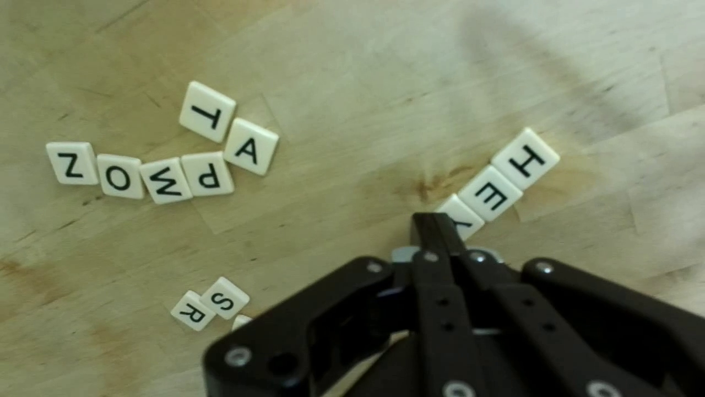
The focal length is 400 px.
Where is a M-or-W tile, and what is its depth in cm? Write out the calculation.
Location: (165, 180)
Opposite edges: (158, 161), (173, 202)
Size in pixels = √((173 - 158)² + (202 - 161)²) = 44 px
True size ≈ 1.9 cm
Distance = focal length · true size / size in pixels = 400 · 1.9 / 44 = 17.3 cm
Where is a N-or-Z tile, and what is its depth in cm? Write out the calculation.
Location: (72, 164)
Opposite edges: (50, 163), (95, 163)
Size in pixels = 95 - 50 = 45 px
True size ≈ 2.0 cm
Distance = focal length · true size / size in pixels = 400 · 2.0 / 45 = 17.8 cm
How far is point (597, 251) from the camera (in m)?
0.17
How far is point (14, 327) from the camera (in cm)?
23.4
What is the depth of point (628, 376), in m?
0.07
